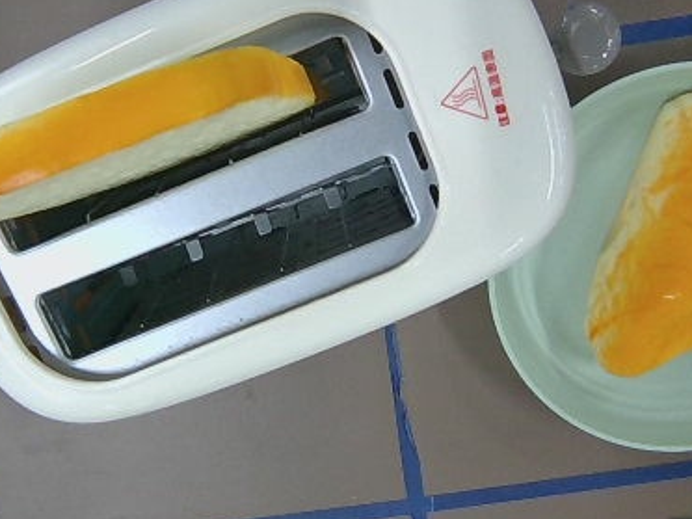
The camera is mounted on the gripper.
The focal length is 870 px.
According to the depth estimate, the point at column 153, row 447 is 0.482 m from the camera.
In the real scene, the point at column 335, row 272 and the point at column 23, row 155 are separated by 0.118 m, point to point.
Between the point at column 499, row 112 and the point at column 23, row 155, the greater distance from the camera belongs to the point at column 499, row 112.
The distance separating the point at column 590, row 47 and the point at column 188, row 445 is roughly 0.307 m.
